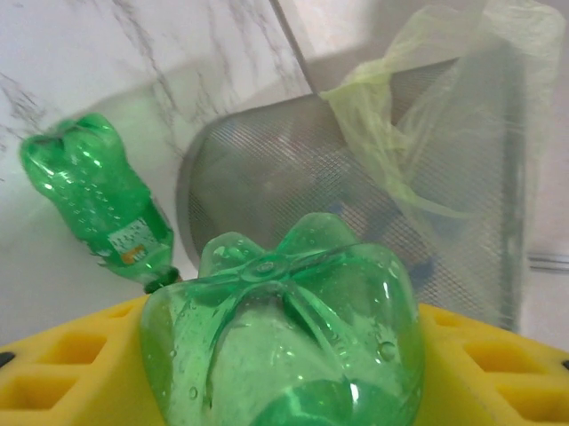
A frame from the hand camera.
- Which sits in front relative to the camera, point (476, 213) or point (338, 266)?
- point (338, 266)
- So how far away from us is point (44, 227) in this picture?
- 245 mm
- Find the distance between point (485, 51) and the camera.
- 187 mm
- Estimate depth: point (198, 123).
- 367 mm
